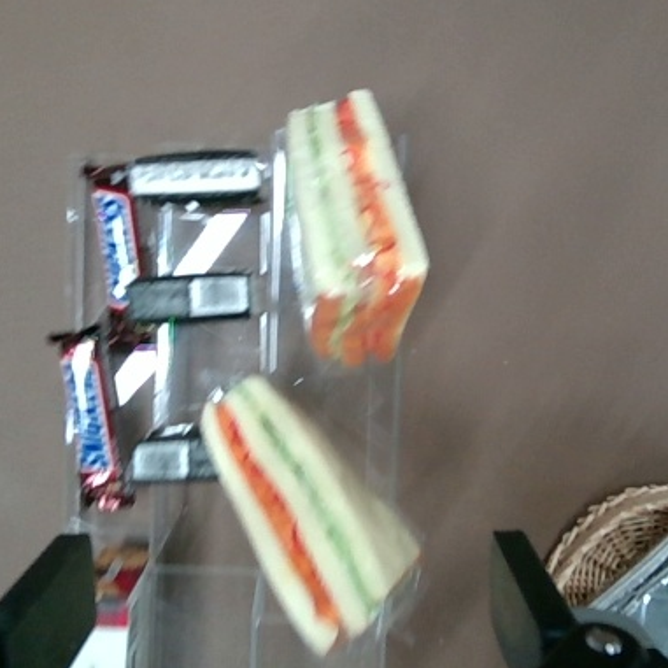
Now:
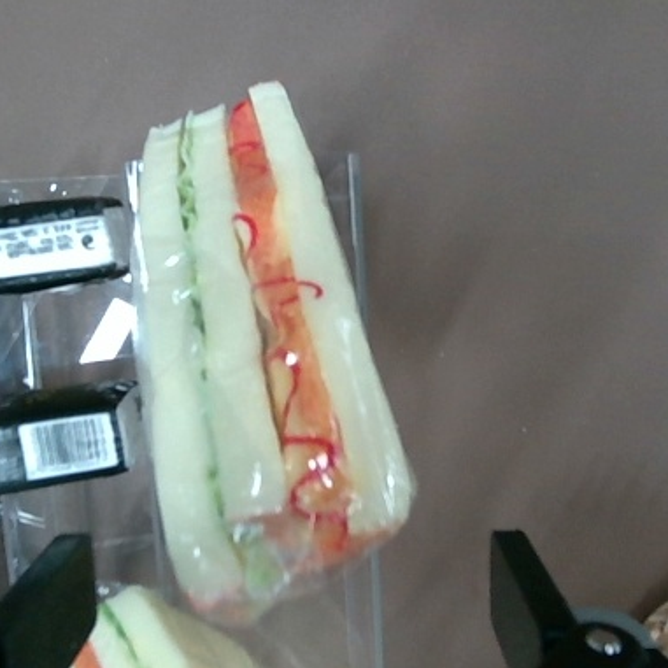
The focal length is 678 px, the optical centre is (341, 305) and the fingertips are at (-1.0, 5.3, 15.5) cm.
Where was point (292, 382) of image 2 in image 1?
[373, 219]
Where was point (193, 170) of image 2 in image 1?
[317, 131]
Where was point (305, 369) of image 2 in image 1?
[380, 214]
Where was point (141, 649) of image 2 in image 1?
[260, 403]
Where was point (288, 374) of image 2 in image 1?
[371, 216]
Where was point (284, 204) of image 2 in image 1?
[370, 146]
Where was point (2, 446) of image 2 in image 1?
[179, 292]
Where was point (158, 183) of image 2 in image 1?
[298, 136]
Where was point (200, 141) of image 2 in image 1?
[321, 117]
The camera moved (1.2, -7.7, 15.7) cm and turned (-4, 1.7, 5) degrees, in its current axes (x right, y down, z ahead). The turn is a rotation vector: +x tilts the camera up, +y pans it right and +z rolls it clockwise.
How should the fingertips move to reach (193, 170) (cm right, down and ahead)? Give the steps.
In image 1: (317, 131)
Lens distortion: small
Corrected for the turn = (317, 131) rotated by (4, -1.7, -5) degrees = (279, 83)
Disparity in y = 83 - 170 = -87 px
Pixels from centre = 83 - 305 = -222 px
Depth = (focal length * move down - pixels from centre * move ahead) / disparity = (678 * (-7.7) - (-222) * 15.7) / (-87) = (-5220.6 - (-3485.4)) / (-87) = -1735.2 / (-87) = 19.9 cm
Right of the camera = (x - centre x) * depth / focal length = (193 - 341) * 19.9 / 678 = -4.3 cm
Down from the camera = (y - centre y) * depth / focal length = (170 - 305) * 19.9 / 678 = -4.0 cm
Offset = (right, down, depth) - fingertips = (-4.3, -4.0, 19.9) - (-1.0, 5.3, 15.5) = (-3.3, -9.3, 4.4) cm
Between the fingers? no
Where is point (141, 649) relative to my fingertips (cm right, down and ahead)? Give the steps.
In image 1: (260, 403)
Lens distortion: small
Corrected for the turn = (260, 403) rotated by (4, -1.7, -5) degrees = (247, 363)
Disparity in y = 363 - 649 = -286 px
Pixels from centre = 363 - 305 = 58 px
Depth = (focal length * move down - pixels from centre * move ahead) / disparity = (678 * (-7.7) - 58 * 15.7) / (-286) = (-5220.6 - 910.6) / (-286) = -6131.2 / (-286) = 21.4 cm
Right of the camera ~ -6.4 cm
Down from the camera ~ 11.0 cm
Offset = (right, down, depth) - fingertips = (-6.4, 11.0, 21.4) - (-1.0, 5.3, 15.5) = (-5.4, 5.7, 5.9) cm
Between the fingers? no
